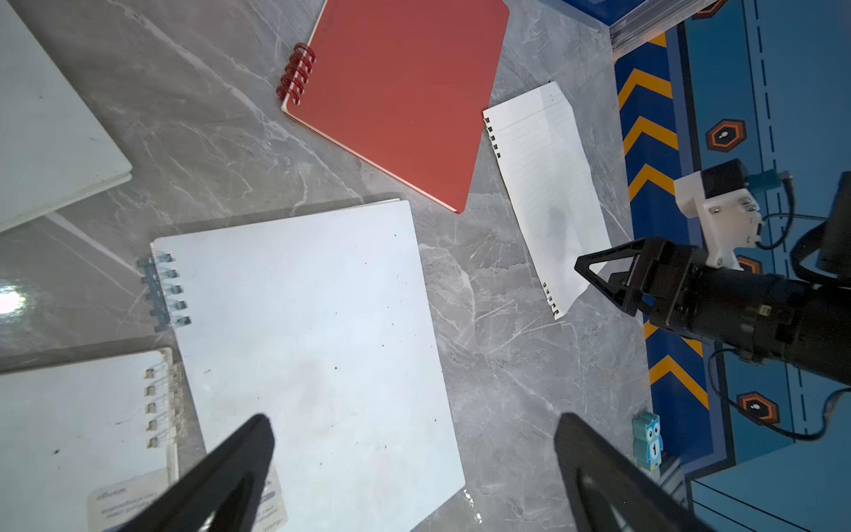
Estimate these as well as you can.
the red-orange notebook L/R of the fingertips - left
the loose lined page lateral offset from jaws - 17.0 cm right
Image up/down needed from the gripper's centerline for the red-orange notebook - up
